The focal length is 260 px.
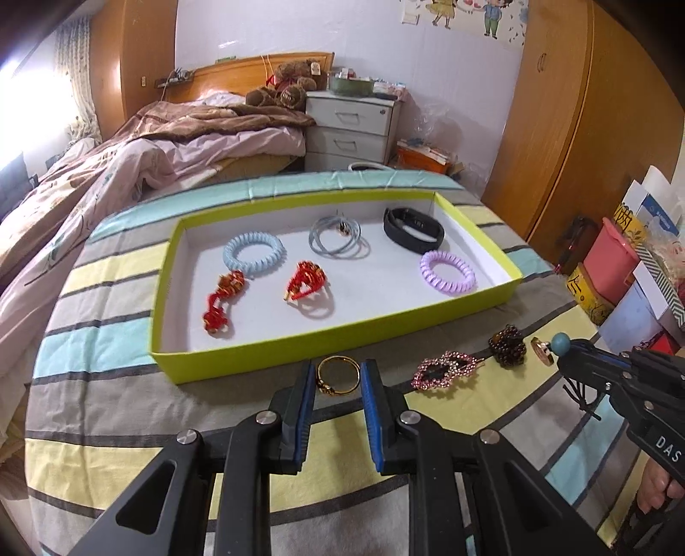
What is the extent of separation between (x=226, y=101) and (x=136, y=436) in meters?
1.749

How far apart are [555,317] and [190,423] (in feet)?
1.063

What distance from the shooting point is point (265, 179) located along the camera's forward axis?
0.323 metres

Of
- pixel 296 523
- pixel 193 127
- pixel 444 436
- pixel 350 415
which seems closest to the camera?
pixel 444 436

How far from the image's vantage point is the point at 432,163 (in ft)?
3.928

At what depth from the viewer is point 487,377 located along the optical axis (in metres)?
0.161

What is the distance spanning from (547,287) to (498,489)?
279mm

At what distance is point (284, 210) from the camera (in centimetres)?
24.1

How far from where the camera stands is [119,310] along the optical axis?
0.167 m

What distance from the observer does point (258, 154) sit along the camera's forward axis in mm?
849

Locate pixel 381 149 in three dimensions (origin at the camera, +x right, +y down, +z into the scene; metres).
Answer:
(0.188, -0.676, 1.037)

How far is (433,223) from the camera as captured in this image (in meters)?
0.258

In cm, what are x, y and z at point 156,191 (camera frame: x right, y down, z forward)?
(-50.4, -29.7, 54.9)

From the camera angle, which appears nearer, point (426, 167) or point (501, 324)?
point (501, 324)

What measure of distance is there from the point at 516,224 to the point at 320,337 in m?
1.058

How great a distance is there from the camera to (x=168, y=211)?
0.267m

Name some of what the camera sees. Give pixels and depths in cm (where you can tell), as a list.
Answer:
- white nightstand [351,128]: 99.3 cm
- rumpled quilt [150,146]: 45.9 cm
- black band [413,231]
- pink rhinestone clip [445,369]: 15.6 cm
- yellow-green tray [300,347]: 14.5 cm
- purple coil band [448,272]

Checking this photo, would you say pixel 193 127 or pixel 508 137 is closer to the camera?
pixel 193 127
